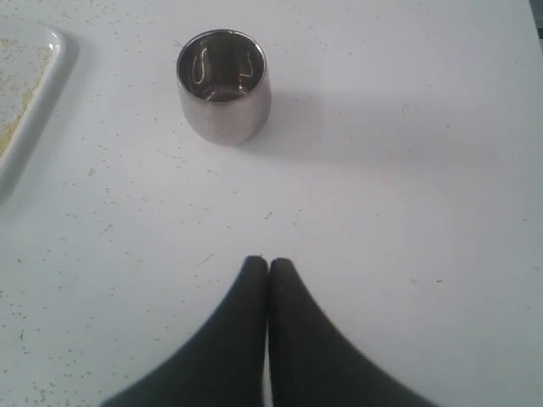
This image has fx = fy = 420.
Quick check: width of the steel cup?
6.7 cm
